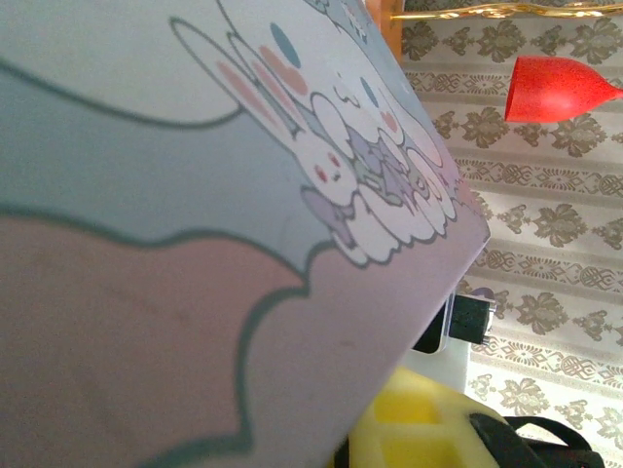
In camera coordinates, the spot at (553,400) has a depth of 600 mm.
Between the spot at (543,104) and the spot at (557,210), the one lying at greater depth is the spot at (557,210).
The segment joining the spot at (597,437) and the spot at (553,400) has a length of 74 mm.
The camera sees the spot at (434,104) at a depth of 662 mm.
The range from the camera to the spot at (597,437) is 580 mm.
